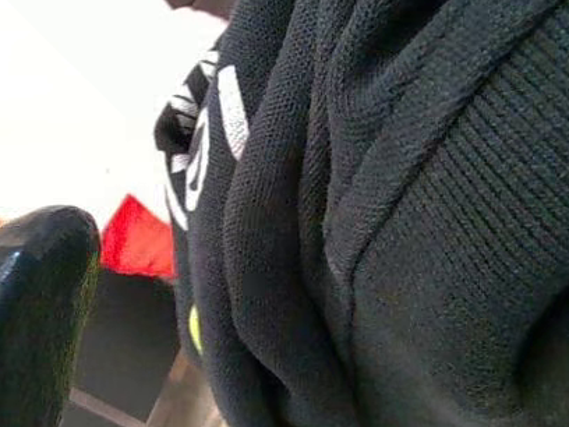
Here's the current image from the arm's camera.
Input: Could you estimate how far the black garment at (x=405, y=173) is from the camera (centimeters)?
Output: 7.6 centimeters
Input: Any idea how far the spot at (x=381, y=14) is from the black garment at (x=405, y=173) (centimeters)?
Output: 2.2 centimeters
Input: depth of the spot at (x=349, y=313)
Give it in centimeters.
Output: 10.2 centimeters
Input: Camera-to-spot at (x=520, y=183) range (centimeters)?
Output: 6.6 centimeters
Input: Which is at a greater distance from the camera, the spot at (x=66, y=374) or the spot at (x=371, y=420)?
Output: the spot at (x=371, y=420)
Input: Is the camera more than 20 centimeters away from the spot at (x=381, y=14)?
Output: no
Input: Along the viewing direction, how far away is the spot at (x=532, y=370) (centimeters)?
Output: 8.1 centimeters
